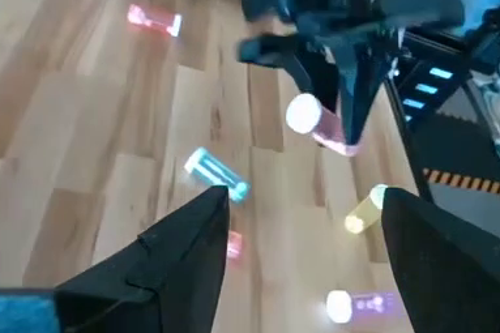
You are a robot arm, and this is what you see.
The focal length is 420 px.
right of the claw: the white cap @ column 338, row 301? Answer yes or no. yes
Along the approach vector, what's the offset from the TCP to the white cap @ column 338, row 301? about 8.4 in
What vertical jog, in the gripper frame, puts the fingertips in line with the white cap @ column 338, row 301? down: 8.6 in
